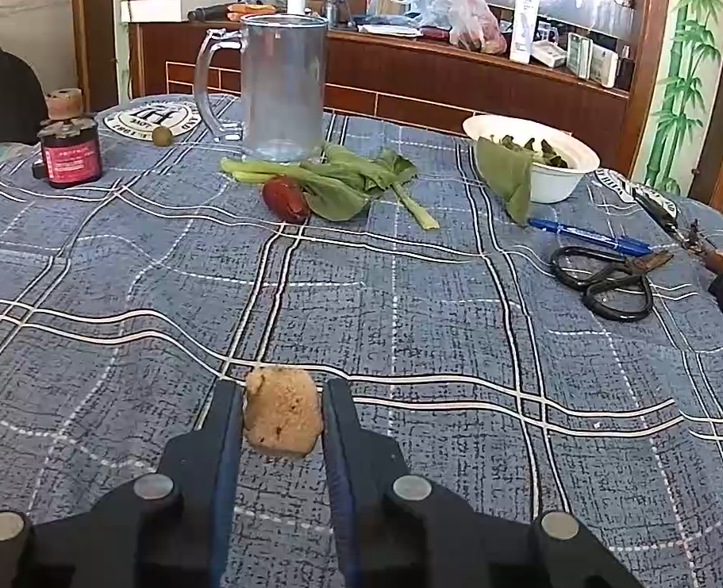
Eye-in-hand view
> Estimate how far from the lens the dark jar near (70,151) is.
36.7 centimeters.
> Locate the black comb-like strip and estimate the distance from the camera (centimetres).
Not found.
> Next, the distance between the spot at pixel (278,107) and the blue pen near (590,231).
31.4 centimeters.
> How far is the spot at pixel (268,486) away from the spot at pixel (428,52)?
86.3 centimeters.
